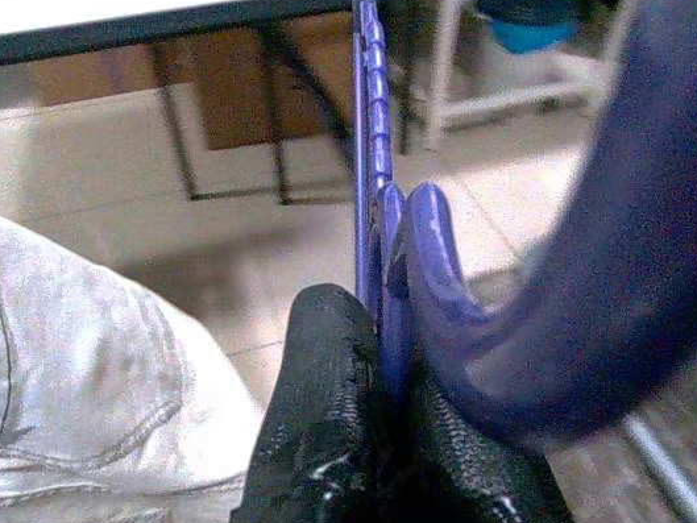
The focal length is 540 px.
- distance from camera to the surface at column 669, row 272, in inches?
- 2.0in
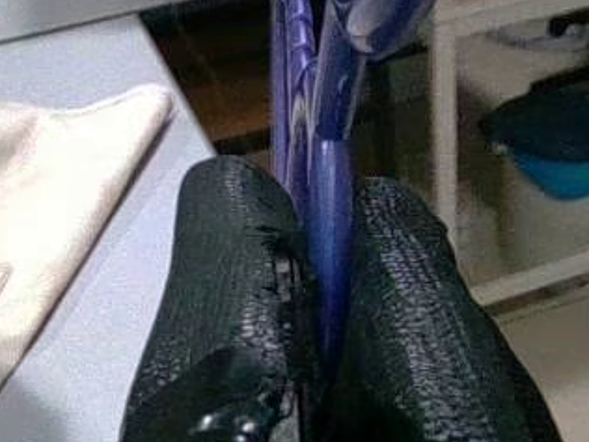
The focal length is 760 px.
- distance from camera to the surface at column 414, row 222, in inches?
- 3.0in
